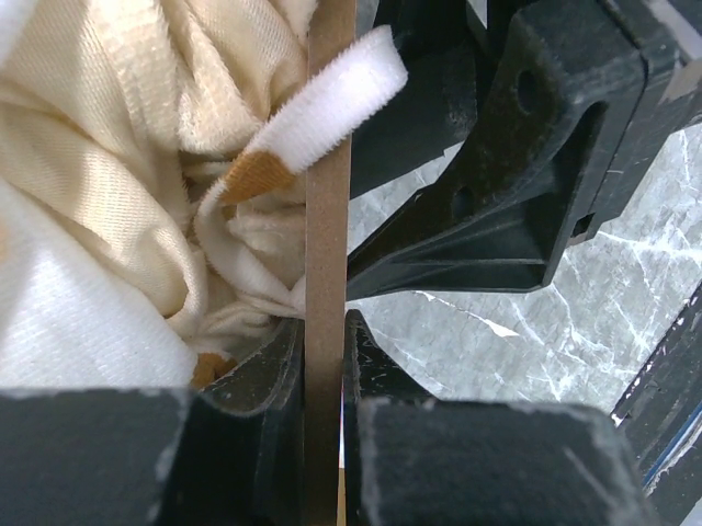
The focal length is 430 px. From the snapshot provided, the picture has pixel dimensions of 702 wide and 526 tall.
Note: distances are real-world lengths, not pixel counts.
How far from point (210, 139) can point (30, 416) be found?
0.079m

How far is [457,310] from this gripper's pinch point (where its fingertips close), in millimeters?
140

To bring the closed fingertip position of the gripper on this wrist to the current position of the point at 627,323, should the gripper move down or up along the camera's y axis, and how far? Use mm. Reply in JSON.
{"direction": "down", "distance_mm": 22}

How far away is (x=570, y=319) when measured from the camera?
28.2cm

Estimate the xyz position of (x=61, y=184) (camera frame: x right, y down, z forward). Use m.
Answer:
(-0.065, -0.018, 0.096)

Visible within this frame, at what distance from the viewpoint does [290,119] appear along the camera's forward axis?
81 mm

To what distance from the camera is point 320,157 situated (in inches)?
3.50

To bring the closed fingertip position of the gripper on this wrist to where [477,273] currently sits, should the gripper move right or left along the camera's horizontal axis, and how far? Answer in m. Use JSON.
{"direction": "right", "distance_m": 0.052}

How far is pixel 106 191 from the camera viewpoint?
3.82 inches

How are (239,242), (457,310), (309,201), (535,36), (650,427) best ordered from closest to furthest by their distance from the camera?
(535,36) → (309,201) → (239,242) → (457,310) → (650,427)

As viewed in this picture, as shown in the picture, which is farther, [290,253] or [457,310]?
[457,310]

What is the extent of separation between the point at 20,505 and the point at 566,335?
1.007 ft

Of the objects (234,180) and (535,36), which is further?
(234,180)

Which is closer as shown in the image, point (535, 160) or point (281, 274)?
point (535, 160)

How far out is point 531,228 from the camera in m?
0.130

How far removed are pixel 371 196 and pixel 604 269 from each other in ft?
0.529

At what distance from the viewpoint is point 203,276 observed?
0.393 ft

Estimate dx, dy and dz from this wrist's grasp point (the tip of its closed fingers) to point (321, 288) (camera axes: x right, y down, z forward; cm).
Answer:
(0.0, -1.2, -5.0)

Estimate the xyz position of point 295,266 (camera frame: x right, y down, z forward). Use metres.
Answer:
(-0.016, 0.000, 0.128)

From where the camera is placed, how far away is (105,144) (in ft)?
0.315

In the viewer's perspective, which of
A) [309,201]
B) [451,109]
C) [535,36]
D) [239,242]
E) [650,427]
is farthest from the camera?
[650,427]

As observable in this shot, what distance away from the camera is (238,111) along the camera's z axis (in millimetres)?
94

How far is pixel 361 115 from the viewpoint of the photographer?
81 mm

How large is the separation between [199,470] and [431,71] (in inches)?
5.41

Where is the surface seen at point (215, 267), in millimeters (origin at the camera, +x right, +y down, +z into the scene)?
(-38, 1, 122)

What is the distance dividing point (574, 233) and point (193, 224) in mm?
117

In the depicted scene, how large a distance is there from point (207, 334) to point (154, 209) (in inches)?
1.72
